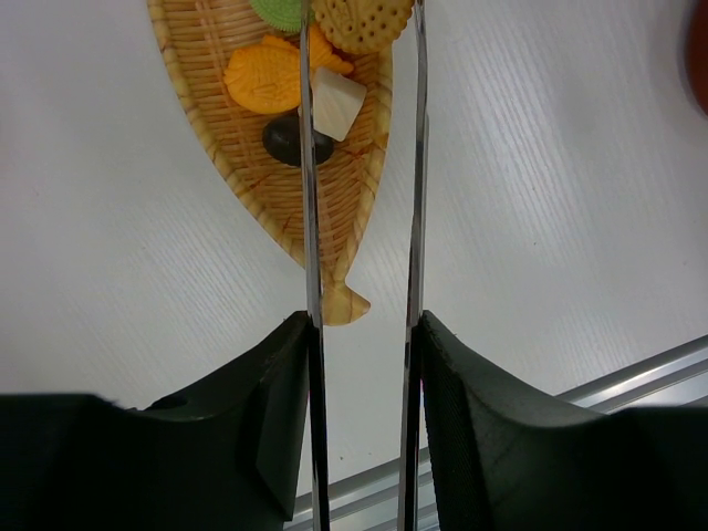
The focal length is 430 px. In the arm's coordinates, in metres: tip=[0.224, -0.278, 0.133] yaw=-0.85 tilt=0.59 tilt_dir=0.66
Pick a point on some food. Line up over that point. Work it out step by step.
Food: at (360, 27)
Going straight down, the gripper lands at: (358, 262)
Error right in the picture ≈ 0.001 m
Error up in the picture ≈ 0.111 m
Picture right, in the arm's axes = (cos(yaw), sin(yaw)) = (cos(-0.85), sin(-0.85)) = (0.660, -0.751)
Picture up, in the arm's axes = (-sin(yaw), cos(yaw)) = (0.751, 0.660)
Move = error right × picture right + error up × picture up = 0.001 × (0.660, -0.751) + 0.111 × (0.751, 0.660) = (0.084, 0.073) m
Goal = tip + move = (0.224, -0.278) + (0.084, 0.073) = (0.308, -0.205) m
Distance to move = √(0.084² + 0.073²) = 0.111 m
Lined up to begin with (within 0.02 m)? 0.111 ≥ 0.02, so no
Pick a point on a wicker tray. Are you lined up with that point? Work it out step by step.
Wicker tray: at (197, 32)
Going straight down, the gripper lands at: (358, 262)
Error right in the picture ≈ -0.077 m
Error up in the picture ≈ 0.112 m
Picture right, in the arm's axes = (cos(yaw), sin(yaw)) = (cos(-0.85), sin(-0.85)) = (0.660, -0.751)
Picture up, in the arm's axes = (-sin(yaw), cos(yaw)) = (0.751, 0.660)
Move = error right × picture right + error up × picture up = -0.077 × (0.660, -0.751) + 0.112 × (0.751, 0.660) = (0.033, 0.132) m
Goal = tip + move = (0.224, -0.278) + (0.033, 0.132) = (0.257, -0.146) m
Distance to move = √(0.033² + 0.132²) = 0.136 m
Lined up (within 0.02 m)? 0.136 ≥ 0.02, so no
